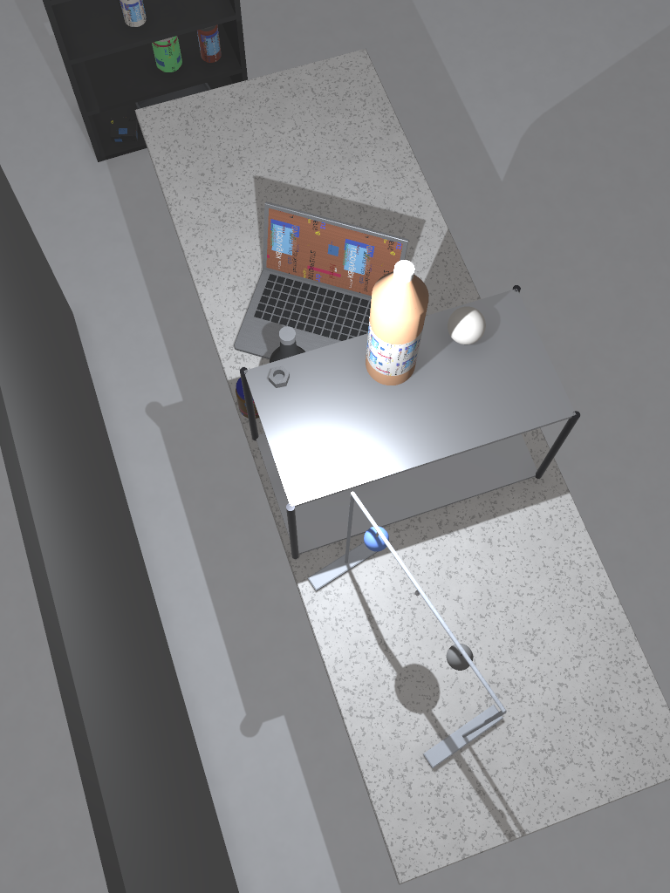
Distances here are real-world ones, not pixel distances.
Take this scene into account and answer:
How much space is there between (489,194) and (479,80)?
18.43 inches

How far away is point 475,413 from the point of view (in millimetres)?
1668

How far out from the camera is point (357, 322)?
2071 mm

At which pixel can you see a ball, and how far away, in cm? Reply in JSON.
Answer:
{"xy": [458, 658], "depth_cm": 142.6}

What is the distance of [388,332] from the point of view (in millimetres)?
1509

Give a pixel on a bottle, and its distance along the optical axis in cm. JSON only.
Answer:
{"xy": [396, 324], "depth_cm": 148.0}

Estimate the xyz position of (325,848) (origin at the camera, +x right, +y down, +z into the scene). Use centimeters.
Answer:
(-2.3, 101.9, 244.6)

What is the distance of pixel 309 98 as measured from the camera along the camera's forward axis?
230.2cm

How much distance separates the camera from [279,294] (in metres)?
2.10

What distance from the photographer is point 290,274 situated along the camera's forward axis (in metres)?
2.10

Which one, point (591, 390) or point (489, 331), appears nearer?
point (489, 331)

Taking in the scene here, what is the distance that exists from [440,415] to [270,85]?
3.581 ft

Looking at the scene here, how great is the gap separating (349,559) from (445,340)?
0.47m

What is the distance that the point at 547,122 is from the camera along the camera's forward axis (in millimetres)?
3279

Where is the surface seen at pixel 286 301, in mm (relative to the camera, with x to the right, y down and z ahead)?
(-105, -314, 2089)

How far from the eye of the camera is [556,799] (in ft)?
5.71

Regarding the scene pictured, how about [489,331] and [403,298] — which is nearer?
[403,298]

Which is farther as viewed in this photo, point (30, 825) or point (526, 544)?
point (30, 825)

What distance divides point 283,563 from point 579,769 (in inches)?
45.33
